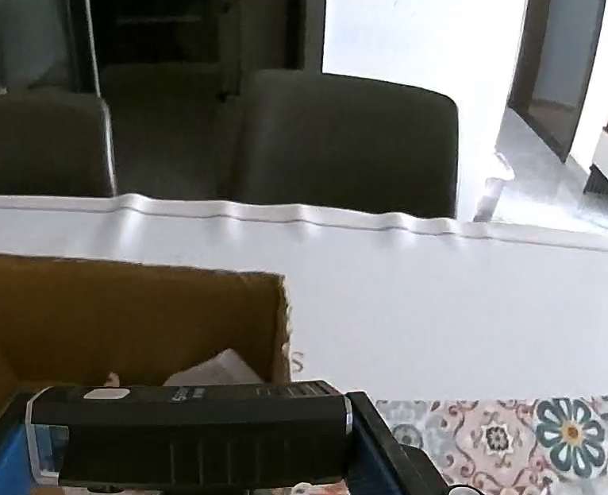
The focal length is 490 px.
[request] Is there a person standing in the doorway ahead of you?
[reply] No, nobody is standing in the doorway.
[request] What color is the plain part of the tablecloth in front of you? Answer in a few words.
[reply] It is white.
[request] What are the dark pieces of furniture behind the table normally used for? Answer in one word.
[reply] Sitting
[request] The patterned table runner @ (580, 465) or the spot @ (190, 443), which one's closer?
[reply] The spot @ (190, 443) sits closer.
